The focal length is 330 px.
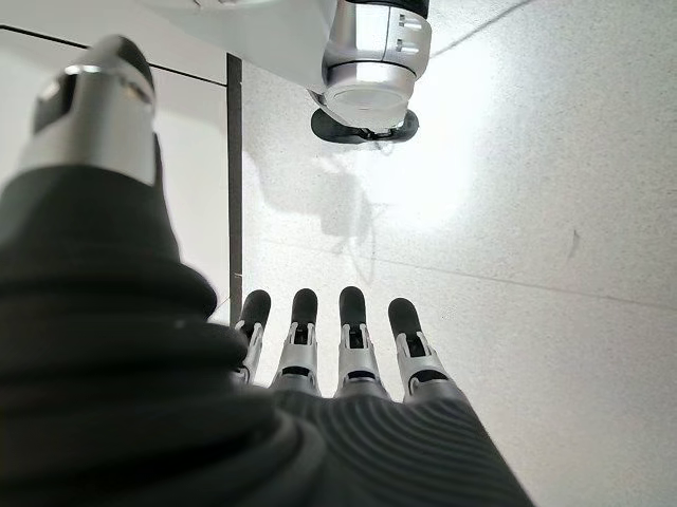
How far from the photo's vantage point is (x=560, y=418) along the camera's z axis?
28.40 inches

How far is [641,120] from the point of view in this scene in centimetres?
53.1

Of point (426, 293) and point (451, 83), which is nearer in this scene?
point (451, 83)

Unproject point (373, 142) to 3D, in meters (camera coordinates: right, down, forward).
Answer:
(0.107, -0.172, 0.622)

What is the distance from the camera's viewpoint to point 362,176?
64.5cm

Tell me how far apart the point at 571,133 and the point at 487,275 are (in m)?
0.28

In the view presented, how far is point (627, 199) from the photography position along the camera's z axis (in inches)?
22.42

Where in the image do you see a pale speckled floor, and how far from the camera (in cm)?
(550, 211), 60.0 cm

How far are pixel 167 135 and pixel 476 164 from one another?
501 mm

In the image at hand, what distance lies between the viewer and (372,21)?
24.1 cm

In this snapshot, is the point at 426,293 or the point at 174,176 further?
the point at 426,293

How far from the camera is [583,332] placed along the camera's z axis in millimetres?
656

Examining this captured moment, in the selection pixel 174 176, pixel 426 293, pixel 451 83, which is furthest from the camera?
pixel 426 293

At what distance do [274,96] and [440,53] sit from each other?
293 mm

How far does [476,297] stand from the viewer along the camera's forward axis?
678 millimetres

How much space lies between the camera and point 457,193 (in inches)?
24.39

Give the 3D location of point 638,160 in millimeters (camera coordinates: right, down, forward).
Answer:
(512, -119, 549)

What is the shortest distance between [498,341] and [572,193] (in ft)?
1.04
